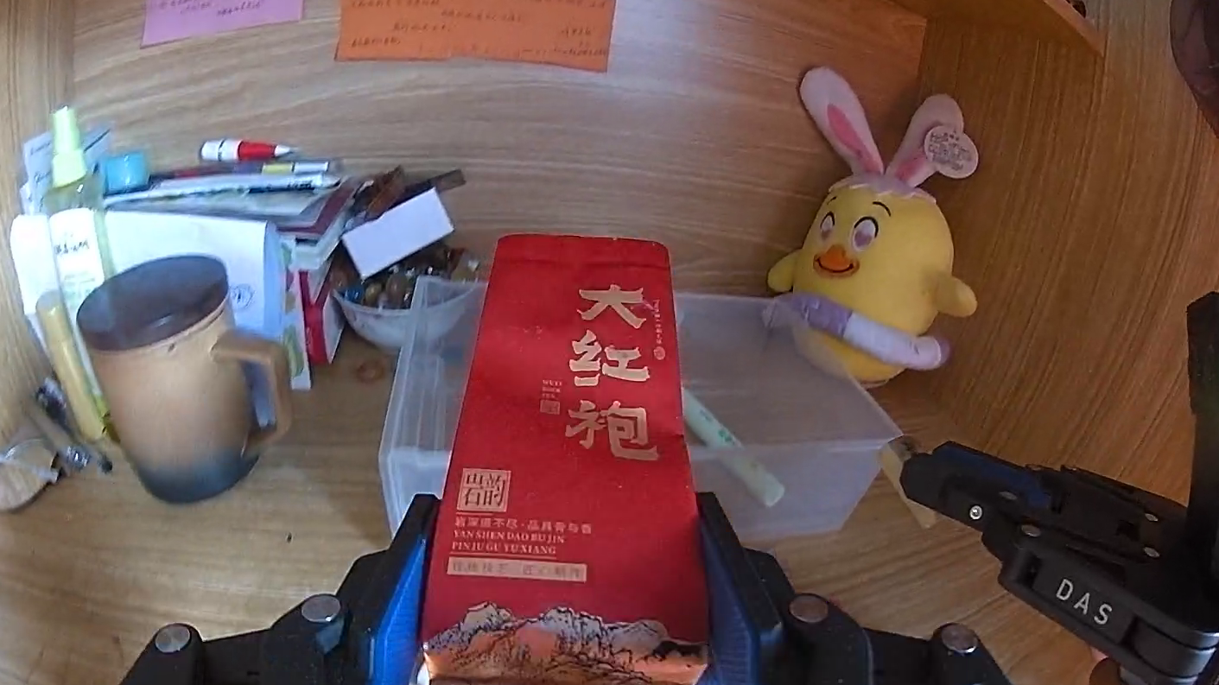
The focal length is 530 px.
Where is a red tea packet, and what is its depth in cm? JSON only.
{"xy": [572, 453], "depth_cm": 11.5}
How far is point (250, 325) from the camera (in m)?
0.263
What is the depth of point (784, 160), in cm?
42.9
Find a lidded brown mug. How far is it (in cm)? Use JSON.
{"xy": [174, 384], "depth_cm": 19.7}
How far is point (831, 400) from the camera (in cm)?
30.2
